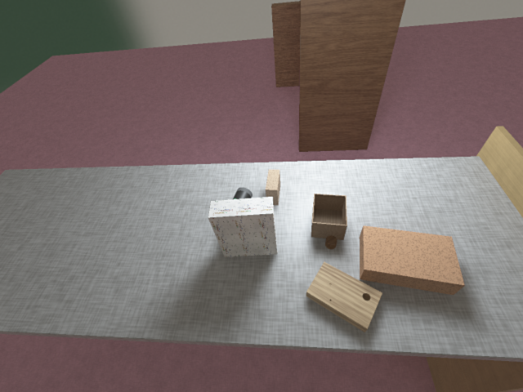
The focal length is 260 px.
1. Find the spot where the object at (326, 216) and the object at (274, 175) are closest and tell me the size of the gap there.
Approx. 11.3 cm
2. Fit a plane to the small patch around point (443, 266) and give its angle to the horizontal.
Approx. 0 deg
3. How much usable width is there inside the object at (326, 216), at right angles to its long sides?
Approx. 9.0 cm
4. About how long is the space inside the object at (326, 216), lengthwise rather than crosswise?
Approx. 10.5 cm
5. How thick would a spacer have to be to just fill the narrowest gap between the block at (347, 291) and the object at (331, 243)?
Approx. 5.8 cm
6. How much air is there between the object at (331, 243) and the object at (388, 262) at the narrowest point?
Approx. 6.4 cm
